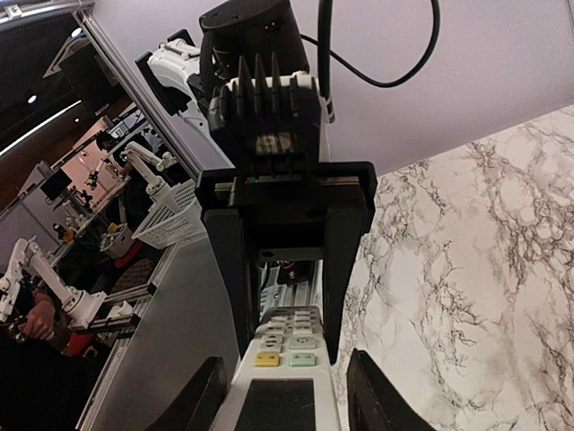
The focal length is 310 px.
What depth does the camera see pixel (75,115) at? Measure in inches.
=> 154.2 inches
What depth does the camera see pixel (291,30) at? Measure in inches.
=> 6.4 inches
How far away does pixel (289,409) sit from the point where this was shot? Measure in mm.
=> 77 millimetres
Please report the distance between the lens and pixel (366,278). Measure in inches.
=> 17.9 inches
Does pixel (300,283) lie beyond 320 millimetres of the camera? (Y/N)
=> Y
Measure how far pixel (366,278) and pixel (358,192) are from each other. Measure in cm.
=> 33.0 centimetres
